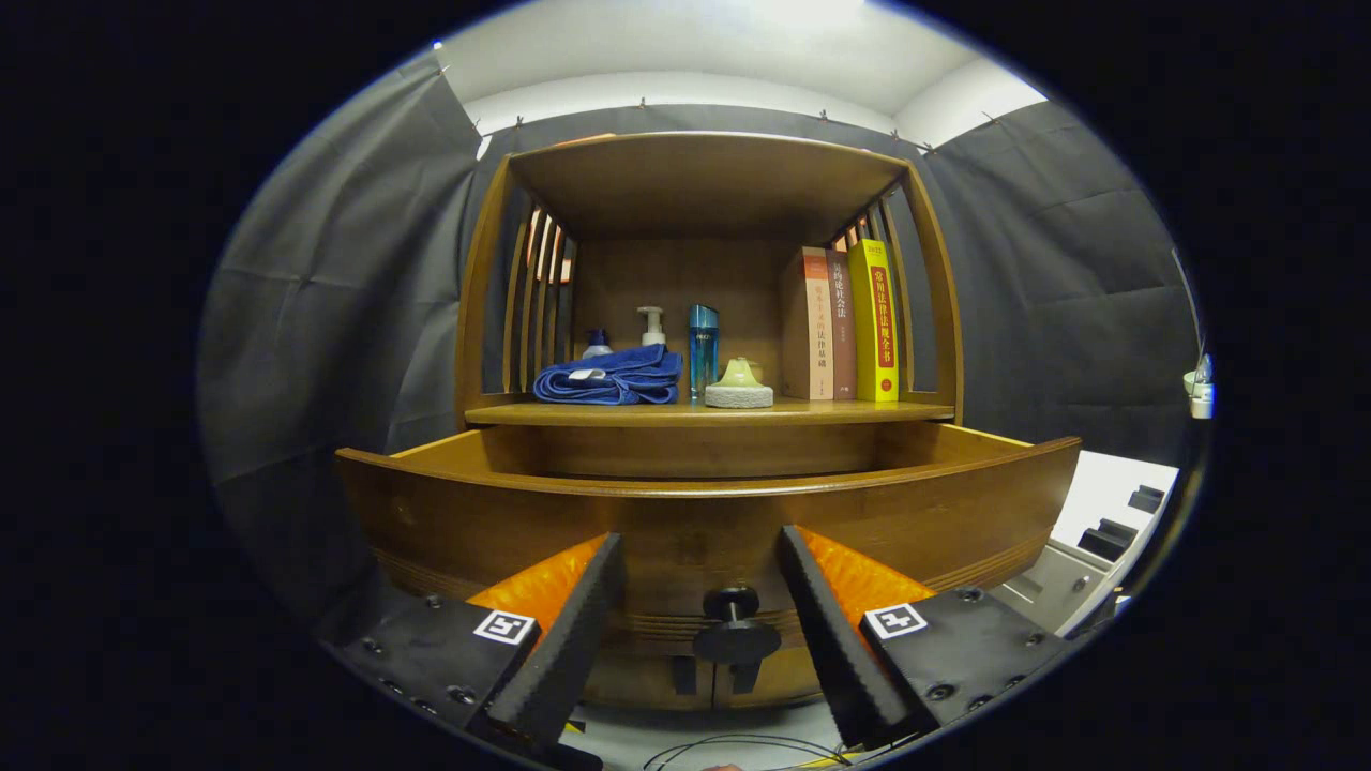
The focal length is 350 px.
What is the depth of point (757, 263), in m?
0.720
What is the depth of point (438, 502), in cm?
15.5
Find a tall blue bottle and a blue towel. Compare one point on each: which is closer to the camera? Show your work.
Tall blue bottle: pixel (702, 314), depth ≈ 66.0 cm
Blue towel: pixel (639, 378), depth ≈ 46.4 cm
Compare the depths: 46.4 < 66.0
Closer to the camera: blue towel
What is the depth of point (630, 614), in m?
0.155
